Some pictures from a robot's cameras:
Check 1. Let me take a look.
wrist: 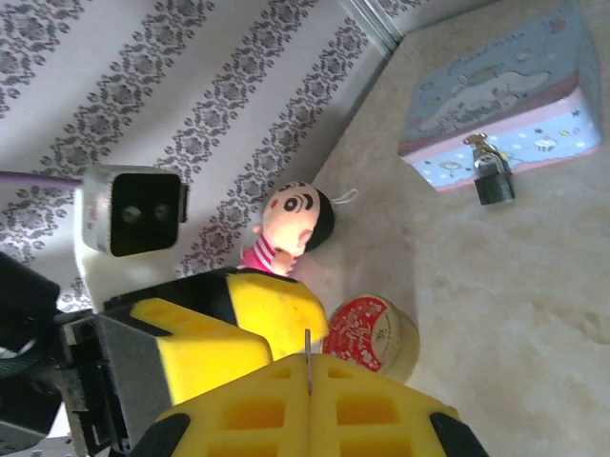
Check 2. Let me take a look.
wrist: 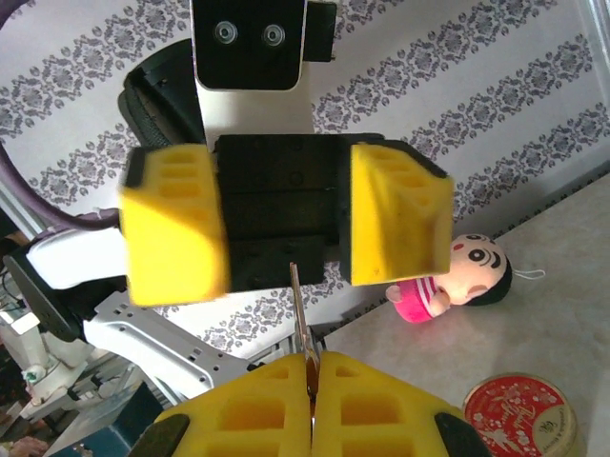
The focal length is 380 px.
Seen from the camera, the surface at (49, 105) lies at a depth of 61.2 cm.
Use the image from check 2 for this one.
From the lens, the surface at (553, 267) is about 54.5 cm away.
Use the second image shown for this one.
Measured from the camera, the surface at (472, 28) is 64.5 cm away.
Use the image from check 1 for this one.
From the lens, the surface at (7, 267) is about 20.4 cm away.
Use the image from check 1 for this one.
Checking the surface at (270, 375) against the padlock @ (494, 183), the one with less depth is the surface at (270, 375).
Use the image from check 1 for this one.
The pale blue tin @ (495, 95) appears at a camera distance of 35.3 cm.
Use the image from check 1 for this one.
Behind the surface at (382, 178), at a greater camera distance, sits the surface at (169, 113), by 8.5 cm.
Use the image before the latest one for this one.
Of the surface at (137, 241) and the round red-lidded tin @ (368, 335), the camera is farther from the round red-lidded tin @ (368, 335).
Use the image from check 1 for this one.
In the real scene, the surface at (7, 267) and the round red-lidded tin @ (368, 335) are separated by 28.7 cm, point to point.
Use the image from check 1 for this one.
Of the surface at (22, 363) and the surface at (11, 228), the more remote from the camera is the surface at (11, 228).
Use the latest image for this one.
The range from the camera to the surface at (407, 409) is 6.5 cm.
